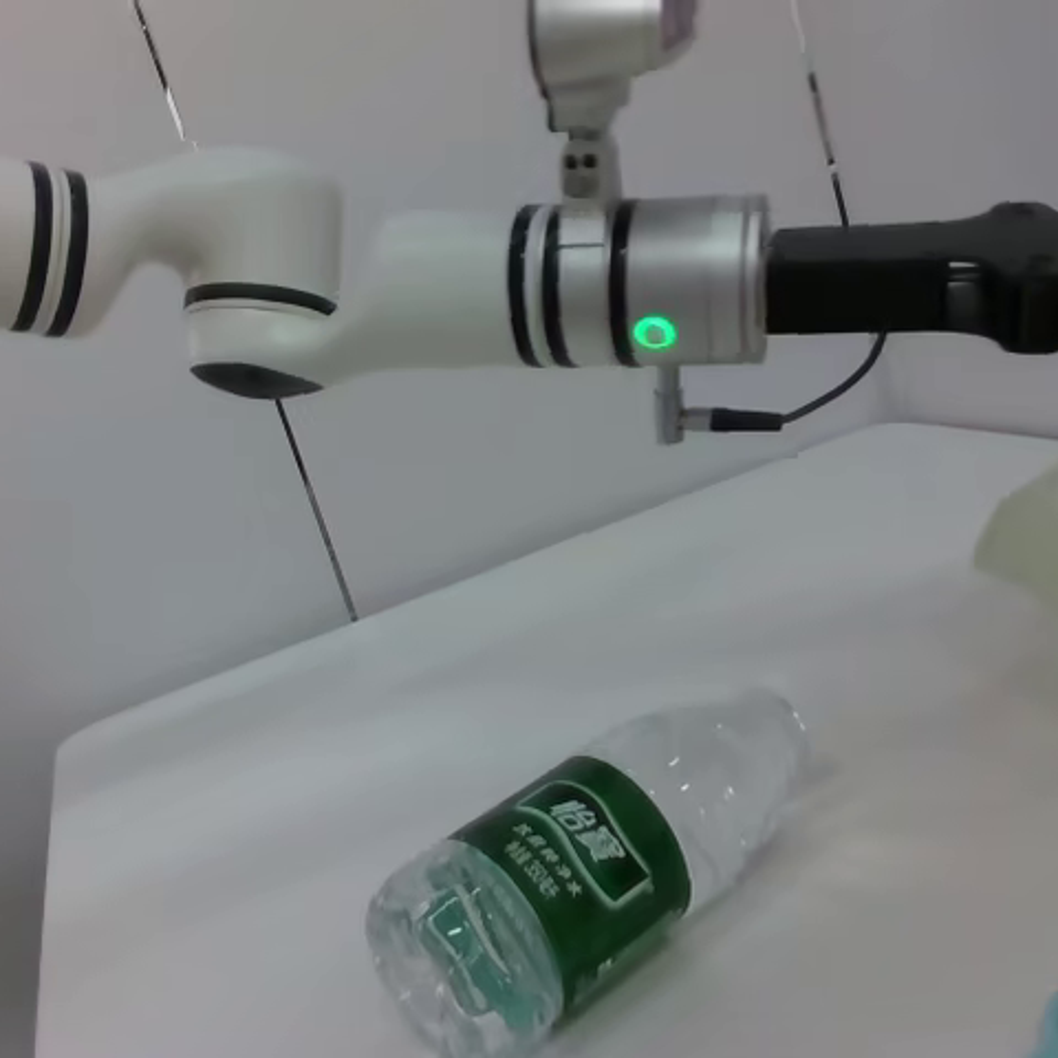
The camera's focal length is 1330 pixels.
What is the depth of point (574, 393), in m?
0.888
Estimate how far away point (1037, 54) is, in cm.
69.1
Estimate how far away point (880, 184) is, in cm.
85.2
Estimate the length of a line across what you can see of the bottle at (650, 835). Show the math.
Actual size ~ 16.9 cm
Endpoints: (397, 1004), (802, 734)
Apparent size = sqrt((802 - 397)**2 + (1004 - 734)**2) = 487 px
